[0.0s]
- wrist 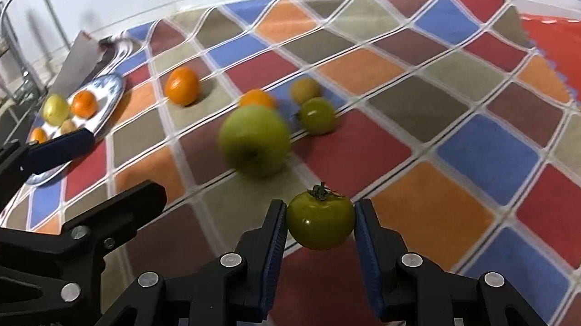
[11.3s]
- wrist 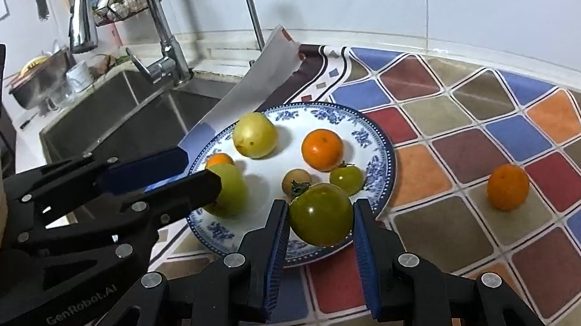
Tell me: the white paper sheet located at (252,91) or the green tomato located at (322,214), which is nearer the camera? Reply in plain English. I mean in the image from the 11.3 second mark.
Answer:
The green tomato is in front.
